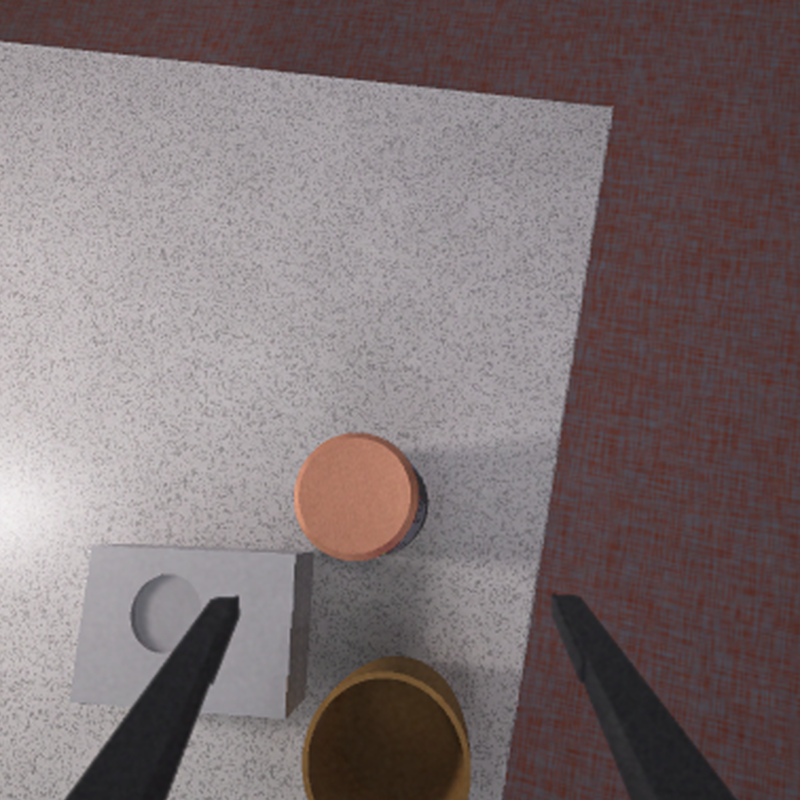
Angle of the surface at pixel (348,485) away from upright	90°
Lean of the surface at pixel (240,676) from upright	90°
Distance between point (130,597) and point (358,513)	183 mm
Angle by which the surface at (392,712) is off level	0°
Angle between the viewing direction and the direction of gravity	13°
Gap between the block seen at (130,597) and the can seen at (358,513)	23 mm
